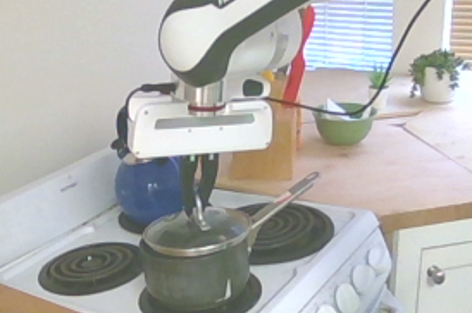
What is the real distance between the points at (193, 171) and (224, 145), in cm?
5.6
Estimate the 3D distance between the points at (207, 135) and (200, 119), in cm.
2.4
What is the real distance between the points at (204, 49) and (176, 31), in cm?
3.8
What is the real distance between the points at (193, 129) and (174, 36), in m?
0.196
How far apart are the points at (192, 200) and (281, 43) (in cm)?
27.3
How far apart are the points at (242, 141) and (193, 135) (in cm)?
7.1
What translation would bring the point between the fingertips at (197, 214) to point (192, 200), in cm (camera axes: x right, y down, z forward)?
-0.7, -2.0, -2.5
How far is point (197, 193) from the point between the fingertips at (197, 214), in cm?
3.9
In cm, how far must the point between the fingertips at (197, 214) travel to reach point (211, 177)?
6.2
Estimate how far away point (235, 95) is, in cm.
89.7
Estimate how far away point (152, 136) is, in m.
0.907
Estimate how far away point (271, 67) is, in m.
0.813
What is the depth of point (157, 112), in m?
0.895
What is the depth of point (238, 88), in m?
0.896
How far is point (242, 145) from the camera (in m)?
0.952
